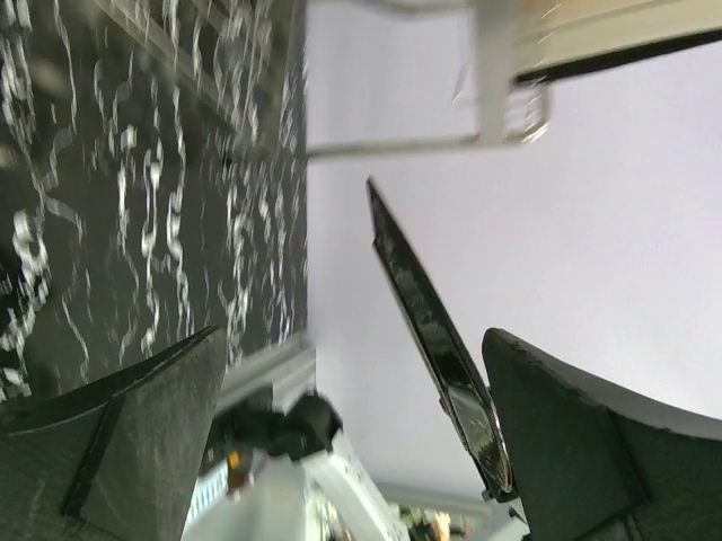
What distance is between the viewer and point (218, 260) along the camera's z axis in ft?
1.960

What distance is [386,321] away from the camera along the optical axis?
88.7 centimetres

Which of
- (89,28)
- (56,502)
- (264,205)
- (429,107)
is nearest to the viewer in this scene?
(56,502)

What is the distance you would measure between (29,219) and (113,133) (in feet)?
0.399

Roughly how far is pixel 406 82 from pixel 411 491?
82.2cm

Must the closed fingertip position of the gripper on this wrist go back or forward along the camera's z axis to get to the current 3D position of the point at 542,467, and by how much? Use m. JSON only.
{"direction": "back", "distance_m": 0.048}

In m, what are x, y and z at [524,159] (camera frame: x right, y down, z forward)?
(0.292, -0.209, 0.793)

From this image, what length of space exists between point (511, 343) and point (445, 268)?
735 millimetres

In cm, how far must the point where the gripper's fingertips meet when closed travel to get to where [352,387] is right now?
80.1

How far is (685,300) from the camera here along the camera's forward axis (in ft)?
2.453

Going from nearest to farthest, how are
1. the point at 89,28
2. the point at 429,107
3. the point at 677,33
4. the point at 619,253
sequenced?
the point at 677,33, the point at 89,28, the point at 619,253, the point at 429,107

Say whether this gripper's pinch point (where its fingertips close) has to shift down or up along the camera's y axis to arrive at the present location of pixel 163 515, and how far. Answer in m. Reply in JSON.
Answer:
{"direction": "down", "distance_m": 0.035}

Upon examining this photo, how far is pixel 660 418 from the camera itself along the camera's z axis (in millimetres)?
70

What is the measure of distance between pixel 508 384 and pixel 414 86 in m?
0.809

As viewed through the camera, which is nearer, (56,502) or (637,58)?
(56,502)

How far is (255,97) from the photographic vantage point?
0.675 metres

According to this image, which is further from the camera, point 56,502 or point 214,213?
point 214,213

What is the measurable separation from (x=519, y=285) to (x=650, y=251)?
0.224 m

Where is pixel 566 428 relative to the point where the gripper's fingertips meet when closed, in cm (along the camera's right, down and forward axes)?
(4.4, 1.2, -6.0)

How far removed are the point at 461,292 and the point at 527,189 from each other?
22.3 cm

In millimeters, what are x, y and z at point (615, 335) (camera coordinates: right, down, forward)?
(454, 109, 783)

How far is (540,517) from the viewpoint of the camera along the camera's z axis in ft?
0.335

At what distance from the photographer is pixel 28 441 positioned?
5.8 centimetres

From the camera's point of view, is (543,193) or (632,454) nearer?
(632,454)

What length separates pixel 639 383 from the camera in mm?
782

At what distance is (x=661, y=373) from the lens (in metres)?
0.770

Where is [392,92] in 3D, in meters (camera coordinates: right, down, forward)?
(0.056, -0.350, 0.843)
